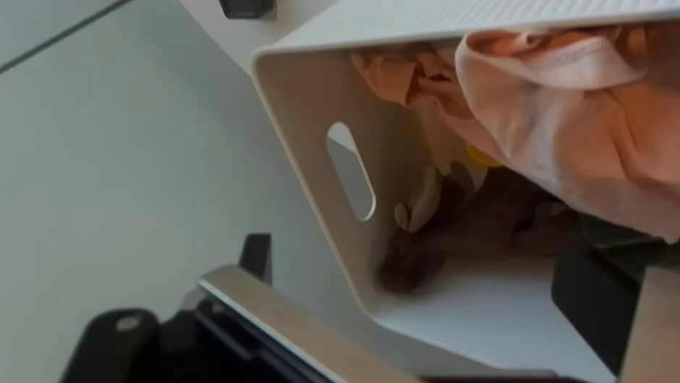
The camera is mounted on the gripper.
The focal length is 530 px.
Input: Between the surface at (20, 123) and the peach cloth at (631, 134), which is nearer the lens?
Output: The peach cloth at (631, 134).
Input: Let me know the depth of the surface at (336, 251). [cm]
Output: Roughly 45.8 centimetres.
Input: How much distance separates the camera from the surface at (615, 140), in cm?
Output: Roughly 26.7 centimetres.
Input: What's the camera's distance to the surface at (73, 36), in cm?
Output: Roughly 79.4 centimetres.
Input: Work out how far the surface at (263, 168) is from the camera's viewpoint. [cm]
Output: Roughly 81.8 centimetres.
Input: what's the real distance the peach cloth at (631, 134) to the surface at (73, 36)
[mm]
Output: Roughly 793 millimetres.
